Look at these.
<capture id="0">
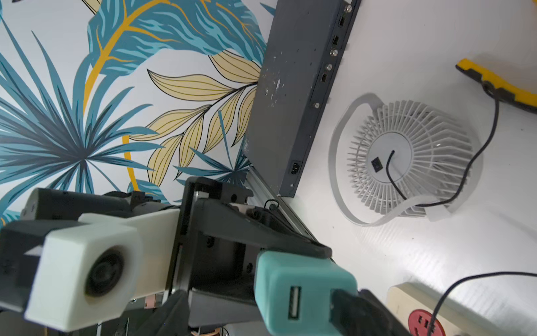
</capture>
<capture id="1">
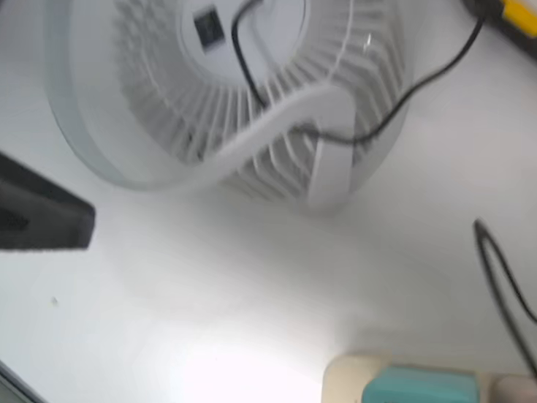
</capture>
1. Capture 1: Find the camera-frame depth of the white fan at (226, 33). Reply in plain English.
The depth is 22.5 centimetres.
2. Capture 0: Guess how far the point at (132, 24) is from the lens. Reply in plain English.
Roughly 52.3 centimetres from the viewpoint.
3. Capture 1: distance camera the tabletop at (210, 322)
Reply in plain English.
27.1 centimetres from the camera.
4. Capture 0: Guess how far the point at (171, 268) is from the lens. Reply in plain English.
The camera is 15.2 centimetres from the point at (171, 268).
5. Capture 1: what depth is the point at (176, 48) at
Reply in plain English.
Estimated at 23.3 centimetres.
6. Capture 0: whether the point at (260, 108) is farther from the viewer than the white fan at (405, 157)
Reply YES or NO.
YES
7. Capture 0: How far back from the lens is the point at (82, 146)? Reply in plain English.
I'd estimate 57.1 centimetres.
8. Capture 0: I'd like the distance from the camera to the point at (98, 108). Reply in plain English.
About 55.6 centimetres from the camera.
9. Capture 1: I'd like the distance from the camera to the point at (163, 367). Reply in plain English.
About 27.6 centimetres.
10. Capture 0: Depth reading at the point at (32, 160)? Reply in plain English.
That's 54.3 centimetres.
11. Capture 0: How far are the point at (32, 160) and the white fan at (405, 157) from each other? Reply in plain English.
My estimate is 77.6 centimetres.
